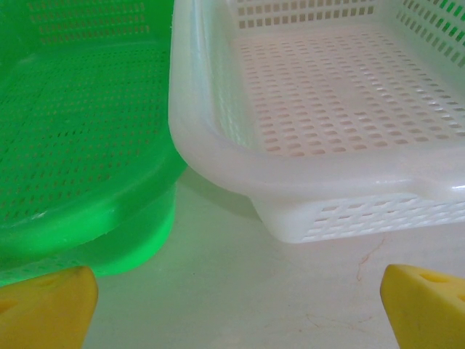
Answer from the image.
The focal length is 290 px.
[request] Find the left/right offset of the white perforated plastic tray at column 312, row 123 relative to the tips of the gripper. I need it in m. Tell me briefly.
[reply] 0.062 m to the right or so.
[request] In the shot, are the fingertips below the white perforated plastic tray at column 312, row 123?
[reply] Yes.
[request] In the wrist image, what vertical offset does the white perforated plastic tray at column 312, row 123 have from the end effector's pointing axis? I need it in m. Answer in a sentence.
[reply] You need 0.008 m up.
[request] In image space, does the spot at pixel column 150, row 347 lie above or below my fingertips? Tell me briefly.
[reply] The spot at pixel column 150, row 347 appears below the fingertips in the picture.
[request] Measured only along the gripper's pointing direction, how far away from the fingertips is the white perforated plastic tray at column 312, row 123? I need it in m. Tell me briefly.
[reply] Close to 0.159 m.
